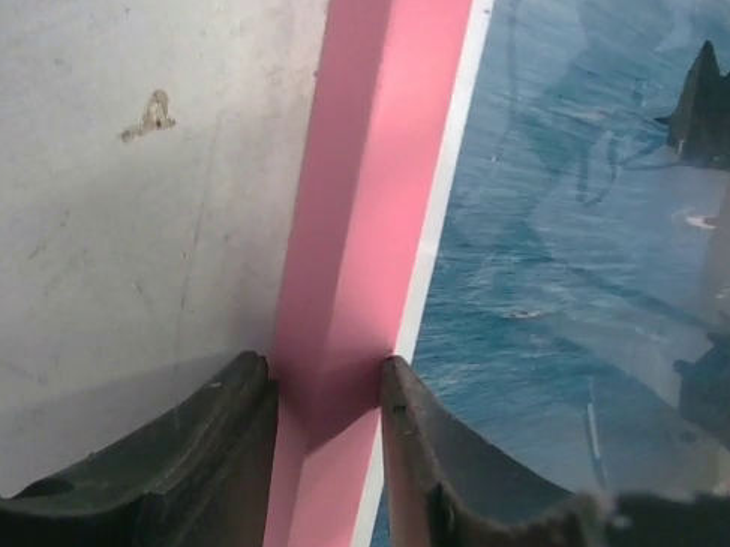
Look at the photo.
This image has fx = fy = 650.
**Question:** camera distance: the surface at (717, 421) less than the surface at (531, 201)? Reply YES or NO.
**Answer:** NO.

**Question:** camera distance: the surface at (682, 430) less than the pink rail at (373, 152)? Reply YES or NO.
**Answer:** NO.

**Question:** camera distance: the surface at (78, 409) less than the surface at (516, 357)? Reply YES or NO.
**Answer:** YES.

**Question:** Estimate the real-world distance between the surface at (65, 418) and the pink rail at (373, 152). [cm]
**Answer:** Approx. 8.1 cm.

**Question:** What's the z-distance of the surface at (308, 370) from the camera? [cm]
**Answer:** Approx. 14.3 cm.

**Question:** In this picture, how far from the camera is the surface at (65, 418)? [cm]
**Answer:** Approx. 12.5 cm.

